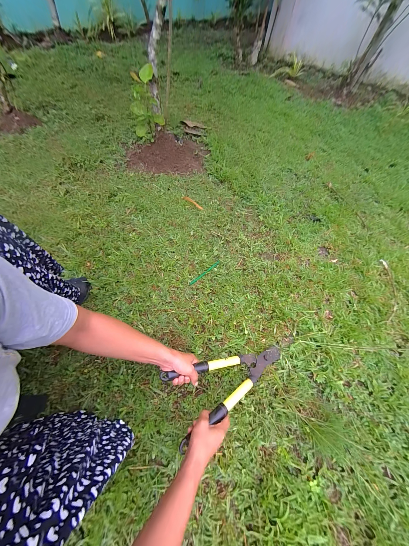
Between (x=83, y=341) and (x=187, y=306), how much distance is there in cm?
36.7

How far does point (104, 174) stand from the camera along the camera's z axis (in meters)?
1.101

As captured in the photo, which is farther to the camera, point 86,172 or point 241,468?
point 86,172

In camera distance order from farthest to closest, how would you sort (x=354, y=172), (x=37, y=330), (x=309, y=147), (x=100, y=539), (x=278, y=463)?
(x=309, y=147) > (x=354, y=172) > (x=278, y=463) > (x=100, y=539) > (x=37, y=330)

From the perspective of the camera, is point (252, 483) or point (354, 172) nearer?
point (252, 483)

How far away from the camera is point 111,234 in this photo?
33.06 inches

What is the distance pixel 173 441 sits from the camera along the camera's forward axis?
0.473 meters

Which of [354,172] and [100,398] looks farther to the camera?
[354,172]

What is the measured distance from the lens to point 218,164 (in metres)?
1.144

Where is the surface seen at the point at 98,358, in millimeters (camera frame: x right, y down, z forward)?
(-336, 272, 555)

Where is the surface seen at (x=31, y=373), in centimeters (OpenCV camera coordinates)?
(-50.9, 29.5, 51.4)

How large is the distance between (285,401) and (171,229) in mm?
801

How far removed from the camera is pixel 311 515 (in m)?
0.419

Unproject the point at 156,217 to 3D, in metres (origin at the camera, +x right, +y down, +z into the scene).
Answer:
(-0.254, -0.289, 0.915)

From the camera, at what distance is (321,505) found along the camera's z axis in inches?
16.94

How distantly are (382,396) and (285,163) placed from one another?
4.492ft

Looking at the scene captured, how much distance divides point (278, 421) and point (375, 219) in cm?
120.3

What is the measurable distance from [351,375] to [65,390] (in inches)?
35.75

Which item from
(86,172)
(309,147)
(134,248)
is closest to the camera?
(134,248)

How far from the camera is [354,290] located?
0.763 m

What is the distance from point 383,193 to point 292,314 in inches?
47.86

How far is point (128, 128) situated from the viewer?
1.415 metres

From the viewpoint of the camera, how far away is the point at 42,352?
545 mm
